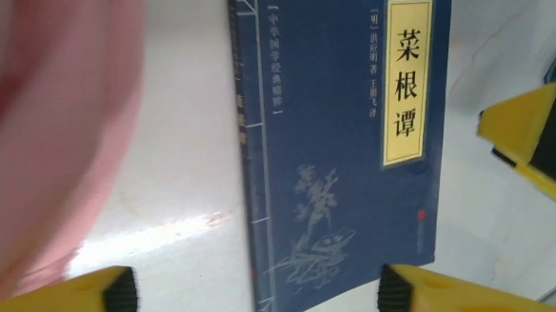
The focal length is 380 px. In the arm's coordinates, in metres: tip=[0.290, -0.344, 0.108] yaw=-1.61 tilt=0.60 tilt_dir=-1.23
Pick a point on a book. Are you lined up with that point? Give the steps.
Book: at (341, 50)
Where the gripper would land if lowered vertically: (152, 186)
Gap right in the picture ~ 0.095 m
Gap up in the picture ~ 0.057 m
Picture right, in the arm's axes = (cos(yaw), sin(yaw)) = (cos(-1.61), sin(-1.61)) = (-0.039, -0.999)
Picture up, in the arm's axes = (-sin(yaw), cos(yaw)) = (0.999, -0.039)
Move = gap right * picture right + gap up * picture up = 0.095 * (-0.039, -0.999) + 0.057 * (0.999, -0.039) = (0.053, -0.097) m
Target = tip + move = (0.290, -0.344) + (0.053, -0.097) = (0.343, -0.441) m
Length of the move = sqrt(0.053**2 + (-0.097)**2) = 0.111 m
Lined up (within 0.02 m)? 0.111 >= 0.02, so no
